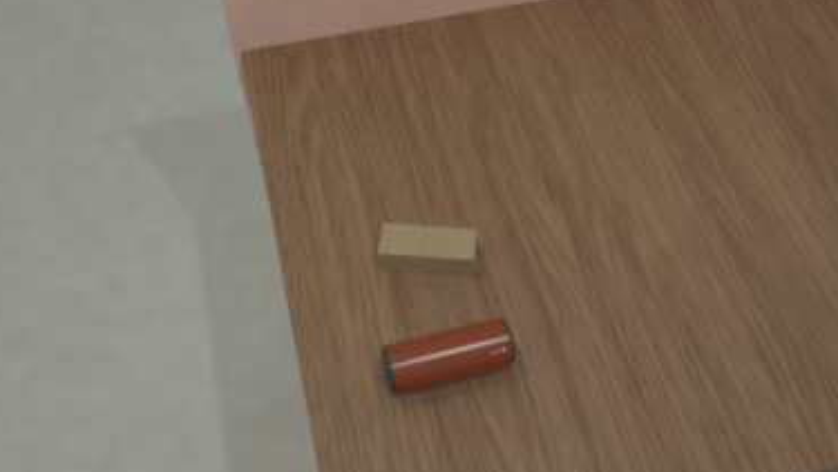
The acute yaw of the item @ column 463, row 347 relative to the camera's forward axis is 78°.
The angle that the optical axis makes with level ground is 51°.
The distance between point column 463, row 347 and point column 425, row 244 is 16.1 cm.
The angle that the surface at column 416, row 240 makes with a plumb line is 90°.
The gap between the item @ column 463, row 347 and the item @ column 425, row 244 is 8.6 cm.
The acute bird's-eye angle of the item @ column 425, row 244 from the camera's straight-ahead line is 80°.
